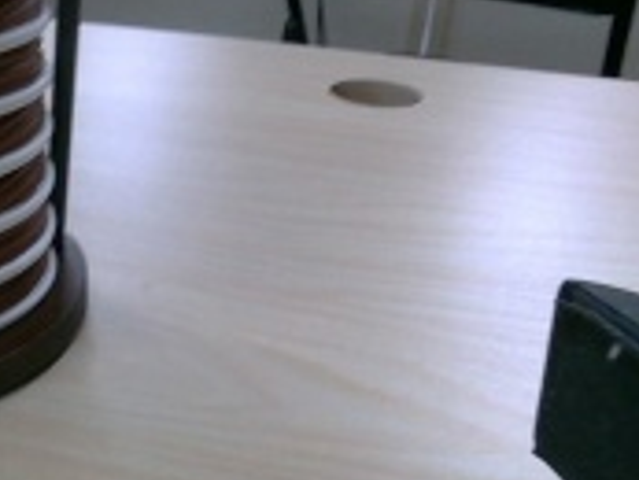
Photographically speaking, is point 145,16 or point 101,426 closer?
point 101,426

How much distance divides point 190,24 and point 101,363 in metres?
1.509

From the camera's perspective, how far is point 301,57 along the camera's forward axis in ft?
1.670

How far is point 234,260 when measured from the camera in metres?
0.274

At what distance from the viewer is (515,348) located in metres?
0.247

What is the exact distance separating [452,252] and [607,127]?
0.179 meters

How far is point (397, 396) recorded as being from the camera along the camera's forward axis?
0.219 m

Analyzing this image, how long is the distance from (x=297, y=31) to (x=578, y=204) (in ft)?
3.024

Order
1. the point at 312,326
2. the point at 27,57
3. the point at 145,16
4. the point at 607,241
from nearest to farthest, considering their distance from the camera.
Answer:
the point at 27,57, the point at 312,326, the point at 607,241, the point at 145,16

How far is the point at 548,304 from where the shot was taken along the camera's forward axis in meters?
0.272

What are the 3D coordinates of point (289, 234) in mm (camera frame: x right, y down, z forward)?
(-12, -2, 295)

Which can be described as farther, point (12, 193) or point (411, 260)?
point (411, 260)

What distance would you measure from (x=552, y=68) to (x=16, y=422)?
151.5cm

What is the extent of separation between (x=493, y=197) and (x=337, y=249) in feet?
0.277

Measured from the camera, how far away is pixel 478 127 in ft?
1.373

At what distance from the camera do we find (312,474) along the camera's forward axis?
18.8 centimetres

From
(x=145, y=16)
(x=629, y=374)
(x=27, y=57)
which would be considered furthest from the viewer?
(x=145, y=16)

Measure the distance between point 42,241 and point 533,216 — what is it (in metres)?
0.199

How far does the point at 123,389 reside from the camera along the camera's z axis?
20.5cm

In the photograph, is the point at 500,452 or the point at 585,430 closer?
the point at 585,430

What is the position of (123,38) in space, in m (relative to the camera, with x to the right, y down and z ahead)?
(-0.129, -0.133, 0.520)

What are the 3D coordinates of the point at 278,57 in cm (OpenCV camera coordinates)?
(-2.7, -11.3, 50.5)

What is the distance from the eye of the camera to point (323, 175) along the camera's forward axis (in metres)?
0.347
